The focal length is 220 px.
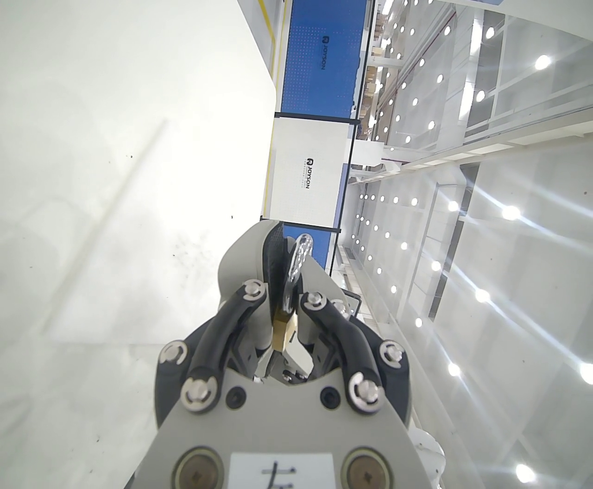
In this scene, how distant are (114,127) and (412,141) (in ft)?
19.667

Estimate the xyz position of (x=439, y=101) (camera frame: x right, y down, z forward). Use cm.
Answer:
(292.5, -278.9, 408.8)

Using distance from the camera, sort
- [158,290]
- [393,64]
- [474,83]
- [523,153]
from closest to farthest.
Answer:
[158,290] < [523,153] < [474,83] < [393,64]

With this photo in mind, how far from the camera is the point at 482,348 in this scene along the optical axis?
3.057 metres

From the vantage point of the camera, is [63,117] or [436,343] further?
[436,343]

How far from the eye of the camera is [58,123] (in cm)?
11.8

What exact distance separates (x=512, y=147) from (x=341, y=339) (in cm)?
439.6

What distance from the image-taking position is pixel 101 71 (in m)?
0.135

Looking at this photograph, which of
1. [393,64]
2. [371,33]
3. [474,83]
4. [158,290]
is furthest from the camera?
[393,64]

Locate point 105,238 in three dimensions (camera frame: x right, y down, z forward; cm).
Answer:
(-14.2, -0.5, 16.6)

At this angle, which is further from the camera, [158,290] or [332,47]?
[332,47]

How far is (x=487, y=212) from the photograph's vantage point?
10.702ft

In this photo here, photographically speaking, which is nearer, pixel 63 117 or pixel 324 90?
pixel 63 117

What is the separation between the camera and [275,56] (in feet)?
8.529

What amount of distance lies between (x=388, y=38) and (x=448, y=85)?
228.2 cm

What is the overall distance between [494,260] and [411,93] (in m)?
4.230

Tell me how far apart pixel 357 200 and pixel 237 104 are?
6565mm

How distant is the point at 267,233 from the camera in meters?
0.115

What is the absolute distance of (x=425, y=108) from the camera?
4.487 metres

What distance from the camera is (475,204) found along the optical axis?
347.4 cm

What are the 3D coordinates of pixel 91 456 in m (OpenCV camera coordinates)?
(-0.179, 0.193, 0.176)

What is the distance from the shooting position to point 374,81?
5.553 m

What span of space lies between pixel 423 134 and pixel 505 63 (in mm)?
1791
